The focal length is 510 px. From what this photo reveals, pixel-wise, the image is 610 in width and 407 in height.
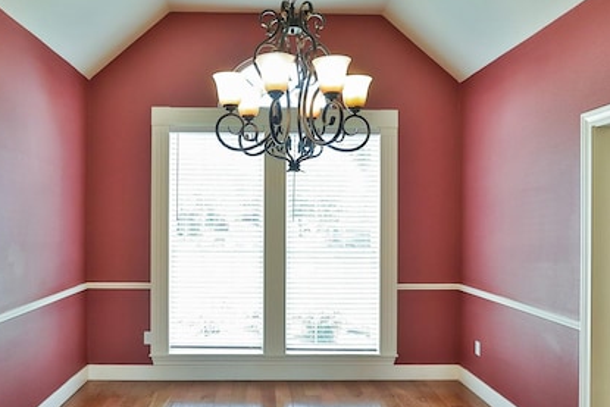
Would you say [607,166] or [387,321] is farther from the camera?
[387,321]

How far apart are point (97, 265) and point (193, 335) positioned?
1.04 m

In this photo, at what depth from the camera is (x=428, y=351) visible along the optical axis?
462 cm

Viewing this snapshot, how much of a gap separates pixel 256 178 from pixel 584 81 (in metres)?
2.55

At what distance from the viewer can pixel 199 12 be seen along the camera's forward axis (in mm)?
4447

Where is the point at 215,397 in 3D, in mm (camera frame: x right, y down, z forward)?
(-719, 1551, 4027)

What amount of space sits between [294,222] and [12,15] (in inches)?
101

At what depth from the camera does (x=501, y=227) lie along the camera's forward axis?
3.91m

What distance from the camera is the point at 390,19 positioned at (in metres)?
4.54

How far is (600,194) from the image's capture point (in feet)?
9.40

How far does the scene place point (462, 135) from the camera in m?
4.65

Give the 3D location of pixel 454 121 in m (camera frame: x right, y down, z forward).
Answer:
(1.34, -0.74, 4.68)

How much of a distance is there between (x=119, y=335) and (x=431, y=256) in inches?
112

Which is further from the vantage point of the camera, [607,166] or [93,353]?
[93,353]

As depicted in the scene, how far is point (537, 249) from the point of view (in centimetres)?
341

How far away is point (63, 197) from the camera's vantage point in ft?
12.9

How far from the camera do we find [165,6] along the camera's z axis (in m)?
4.28

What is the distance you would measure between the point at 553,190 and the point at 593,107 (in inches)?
22.7

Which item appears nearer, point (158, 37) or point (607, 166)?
point (607, 166)

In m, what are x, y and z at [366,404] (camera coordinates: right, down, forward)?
(0.48, 1.57, 3.96)

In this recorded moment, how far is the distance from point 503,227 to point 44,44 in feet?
11.7
